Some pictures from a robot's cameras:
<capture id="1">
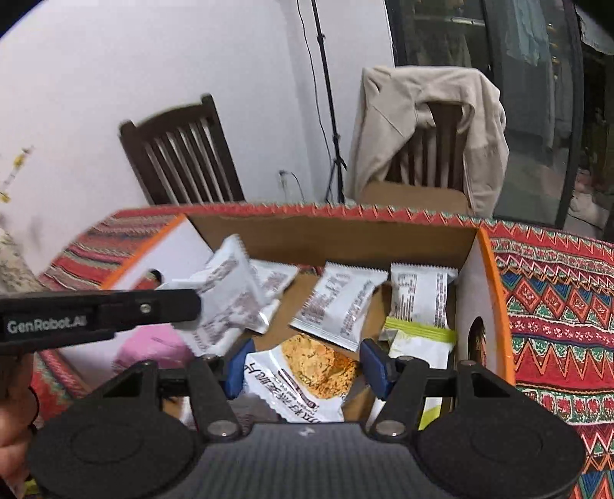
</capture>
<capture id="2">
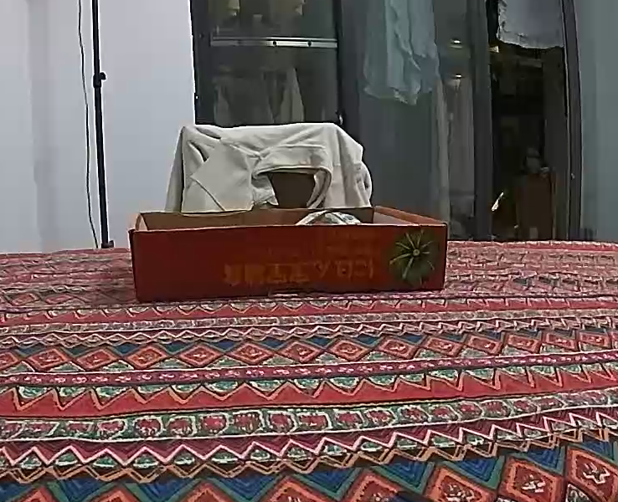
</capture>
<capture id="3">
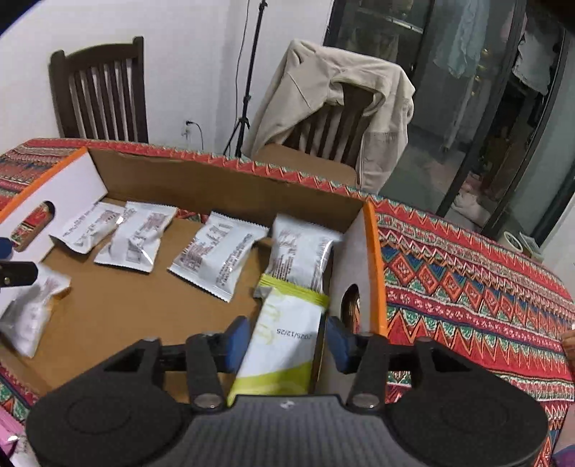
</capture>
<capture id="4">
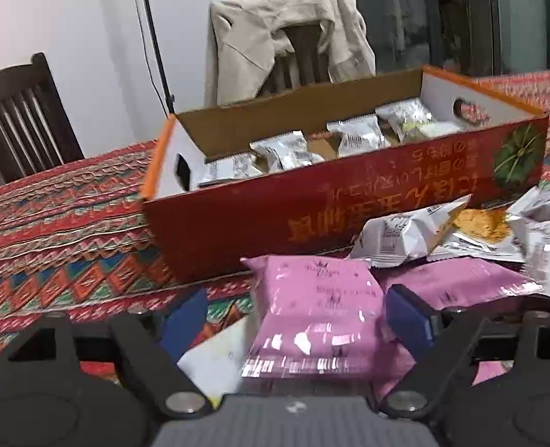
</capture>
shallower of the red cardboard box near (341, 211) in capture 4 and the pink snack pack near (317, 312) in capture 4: the pink snack pack
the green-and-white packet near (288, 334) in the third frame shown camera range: 18 cm
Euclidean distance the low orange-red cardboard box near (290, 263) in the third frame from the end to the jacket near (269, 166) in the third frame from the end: 105 cm
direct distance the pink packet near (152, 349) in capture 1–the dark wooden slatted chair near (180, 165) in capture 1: 78 cm
